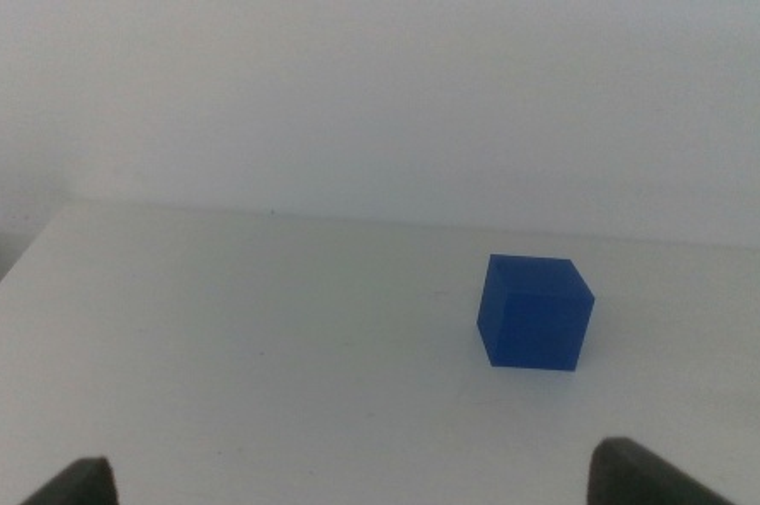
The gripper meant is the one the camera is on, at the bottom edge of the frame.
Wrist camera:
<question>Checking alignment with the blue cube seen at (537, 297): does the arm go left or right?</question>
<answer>Right</answer>
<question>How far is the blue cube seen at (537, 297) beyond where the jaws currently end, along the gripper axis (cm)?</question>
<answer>30.7 cm</answer>
